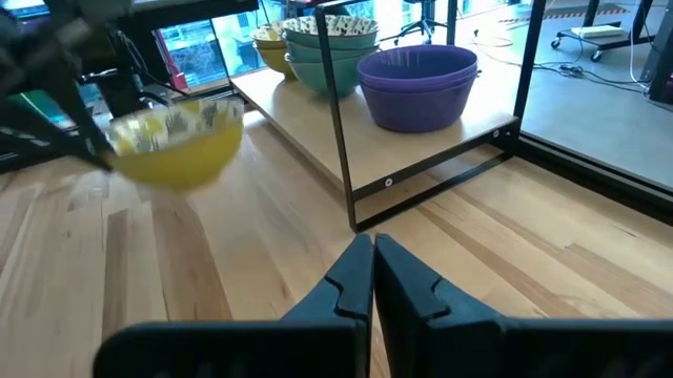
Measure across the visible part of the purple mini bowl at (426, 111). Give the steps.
Real span ≈ 9.2 cm
Opposite edges: (369, 108), (466, 102)
Span in the image = √((466 - 369)² + (108 - 102)²) = 97 px
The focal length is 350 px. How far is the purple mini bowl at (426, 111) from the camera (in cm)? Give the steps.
Distance = focal length × real span / span in the image = 350 × 9.2 / 97 = 33.2 cm
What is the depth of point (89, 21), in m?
0.221
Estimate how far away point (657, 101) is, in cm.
210.2
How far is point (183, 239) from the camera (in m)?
0.321
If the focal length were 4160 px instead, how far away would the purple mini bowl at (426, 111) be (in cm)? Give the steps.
Distance = focal length × real span / span in the image = 4160 × 9.2 / 97 = 394.6 cm
